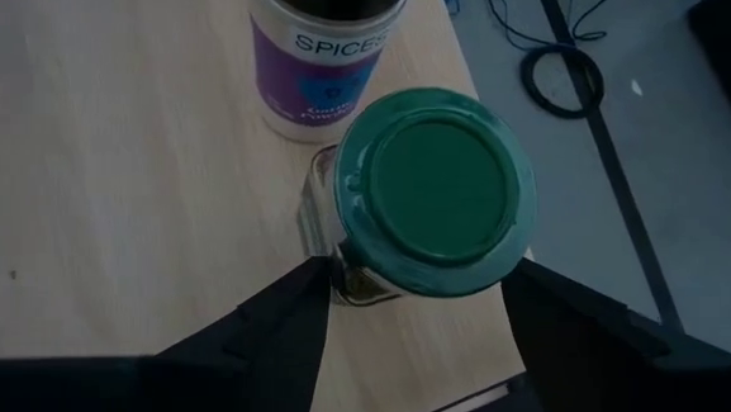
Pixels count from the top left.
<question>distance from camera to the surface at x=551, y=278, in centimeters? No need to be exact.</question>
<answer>9 centimeters</answer>
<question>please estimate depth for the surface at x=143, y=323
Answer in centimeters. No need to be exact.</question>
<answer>30 centimeters</answer>
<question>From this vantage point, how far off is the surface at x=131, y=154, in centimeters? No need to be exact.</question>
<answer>32 centimeters</answer>
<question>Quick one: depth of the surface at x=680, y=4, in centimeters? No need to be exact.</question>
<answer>164 centimeters</answer>
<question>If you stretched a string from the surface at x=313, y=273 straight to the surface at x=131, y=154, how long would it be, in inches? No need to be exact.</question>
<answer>11 inches</answer>
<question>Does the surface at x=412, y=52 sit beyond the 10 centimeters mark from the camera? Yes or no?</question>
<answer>yes</answer>
